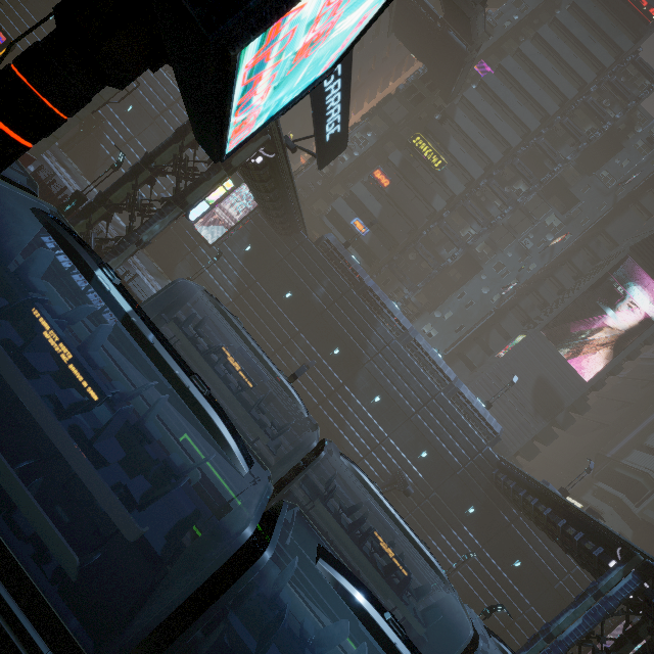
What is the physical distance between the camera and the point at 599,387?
137 ft

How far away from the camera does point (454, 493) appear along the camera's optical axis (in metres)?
28.0

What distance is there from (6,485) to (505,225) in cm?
4837

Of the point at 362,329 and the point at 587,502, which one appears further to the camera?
the point at 587,502

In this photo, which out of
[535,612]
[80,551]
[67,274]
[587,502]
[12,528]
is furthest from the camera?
[587,502]

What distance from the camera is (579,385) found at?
38.8m

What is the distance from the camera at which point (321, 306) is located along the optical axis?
2911 centimetres

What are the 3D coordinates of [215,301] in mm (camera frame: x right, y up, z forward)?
(-4368, 977, 12766)

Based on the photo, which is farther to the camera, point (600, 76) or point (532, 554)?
point (600, 76)

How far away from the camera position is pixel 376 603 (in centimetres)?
585

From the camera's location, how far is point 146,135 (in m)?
30.8

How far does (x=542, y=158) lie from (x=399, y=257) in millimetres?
23171

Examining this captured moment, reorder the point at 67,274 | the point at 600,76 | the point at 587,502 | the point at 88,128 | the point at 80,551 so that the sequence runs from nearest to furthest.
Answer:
the point at 80,551, the point at 67,274, the point at 88,128, the point at 600,76, the point at 587,502

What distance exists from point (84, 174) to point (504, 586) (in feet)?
172

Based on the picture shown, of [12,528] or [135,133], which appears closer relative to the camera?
[12,528]

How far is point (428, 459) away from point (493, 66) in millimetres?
49736

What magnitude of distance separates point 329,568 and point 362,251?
36449 mm

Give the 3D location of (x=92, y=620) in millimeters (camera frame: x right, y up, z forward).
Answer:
(-4009, -5022, 5590)

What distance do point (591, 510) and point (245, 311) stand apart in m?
37.4

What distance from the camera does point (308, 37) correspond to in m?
1.49

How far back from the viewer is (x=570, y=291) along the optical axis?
135ft

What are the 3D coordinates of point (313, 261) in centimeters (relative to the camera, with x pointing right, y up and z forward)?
(-124, 593, 2942)

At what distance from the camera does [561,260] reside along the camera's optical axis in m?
44.6
